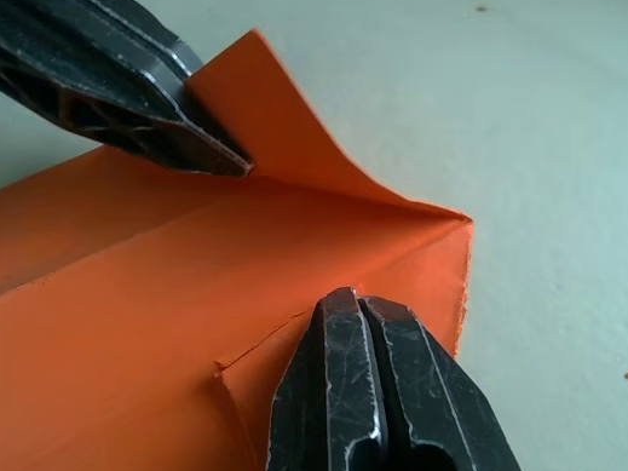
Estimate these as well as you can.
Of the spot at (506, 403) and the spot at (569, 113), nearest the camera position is the spot at (506, 403).
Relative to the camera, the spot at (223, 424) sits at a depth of 9 cm.
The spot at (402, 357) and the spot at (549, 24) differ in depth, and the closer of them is the spot at (402, 357).
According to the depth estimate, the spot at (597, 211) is 12 cm from the camera.
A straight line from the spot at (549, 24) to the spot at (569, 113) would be 4 cm long.
